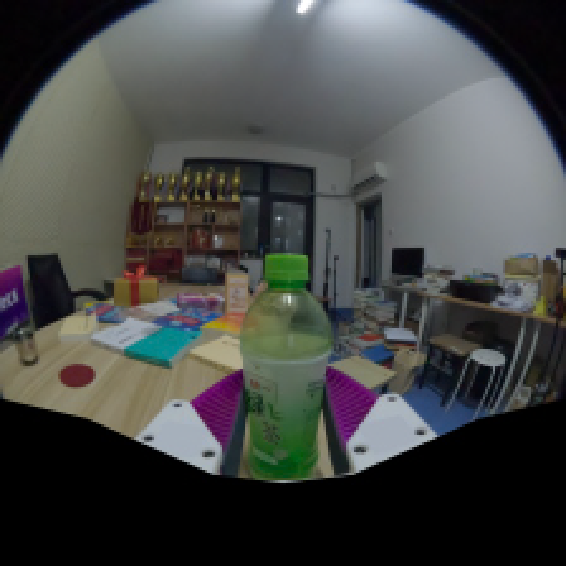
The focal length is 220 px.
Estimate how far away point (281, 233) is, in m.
3.66
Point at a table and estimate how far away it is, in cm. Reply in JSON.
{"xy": [114, 385], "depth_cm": 25.1}
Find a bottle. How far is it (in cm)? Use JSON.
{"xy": [284, 380], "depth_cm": 10.3}
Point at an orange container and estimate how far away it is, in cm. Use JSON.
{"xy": [135, 286], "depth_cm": 72.7}
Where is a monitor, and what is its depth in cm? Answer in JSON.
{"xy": [408, 261], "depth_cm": 239.0}
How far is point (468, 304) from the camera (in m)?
1.23
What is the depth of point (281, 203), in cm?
359.6
